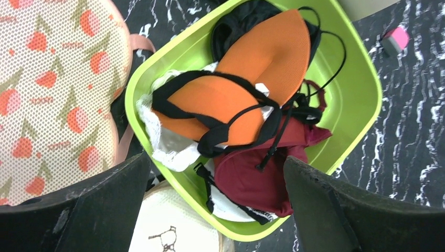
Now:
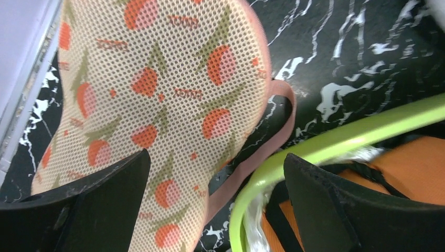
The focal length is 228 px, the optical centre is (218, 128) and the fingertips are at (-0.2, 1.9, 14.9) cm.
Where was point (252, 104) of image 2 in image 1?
[120, 45]
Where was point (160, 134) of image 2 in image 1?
[59, 76]
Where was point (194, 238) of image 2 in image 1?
[112, 154]
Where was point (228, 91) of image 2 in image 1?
[101, 39]
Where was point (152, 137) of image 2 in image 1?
[53, 79]
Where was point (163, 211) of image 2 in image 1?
[78, 137]
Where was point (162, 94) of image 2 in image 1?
[53, 48]
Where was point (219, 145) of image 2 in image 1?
[107, 77]
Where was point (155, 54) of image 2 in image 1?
[40, 22]
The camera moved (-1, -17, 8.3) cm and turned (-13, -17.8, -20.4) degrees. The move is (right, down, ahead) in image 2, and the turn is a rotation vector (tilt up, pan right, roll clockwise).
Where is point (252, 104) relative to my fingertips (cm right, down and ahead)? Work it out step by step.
In image 1: (120, 45)
Lens distortion: small
With the camera's turn undone = (120, 45) rotated by (13, 17.8, 20.4) degrees = (234, -31)
Parallax in y = -31 - 104 = -135 px
Pixels from centre = -31 - 128 = -159 px
Depth = (focal length * move down - pixels from centre * move ahead) / parallax = (228 * (-17) - (-159) * 8.3) / (-135) = (-3876 - (-1319.7)) / (-135) = -2556.3 / (-135) = 18.9 cm
Right of the camera = (x - centre x) * depth / focal length = (252 - 218) * 18.9 / 228 = 2.8 cm
Down from the camera = (y - centre y) * depth / focal length = (104 - 128) * 18.9 / 228 = -2.0 cm
From the fingertips = (right, down, depth) - fingertips = (2.8, -2.0, 18.9) - (-0.2, 1.9, 14.9) = (3.0, -3.9, 4.0) cm
Is that point where the fingertips would close? no
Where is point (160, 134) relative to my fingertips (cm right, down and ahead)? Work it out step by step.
In image 1: (59, 76)
Lens distortion: small
With the camera's turn undone = (59, 76) rotated by (13, 17.8, 20.4) degrees = (171, -10)
Parallax in y = -10 - 134 = -144 px
Pixels from centre = -10 - 128 = -138 px
Depth = (focal length * move down - pixels from centre * move ahead) / parallax = (228 * (-17) - (-138) * 8.3) / (-144) = (-3876 - (-1145.4)) / (-144) = -2730.6 / (-144) = 19.0 cm
Right of the camera = (x - centre x) * depth / focal length = (160 - 218) * 19.0 / 228 = -4.8 cm
Down from the camera = (y - centre y) * depth / focal length = (134 - 128) * 19.0 / 228 = 0.5 cm
From the fingertips = (right, down, depth) - fingertips = (-4.8, 0.5, 19.0) - (-0.2, 1.9, 14.9) = (-4.6, -1.4, 4.1) cm
Is that point where the fingertips would close? no
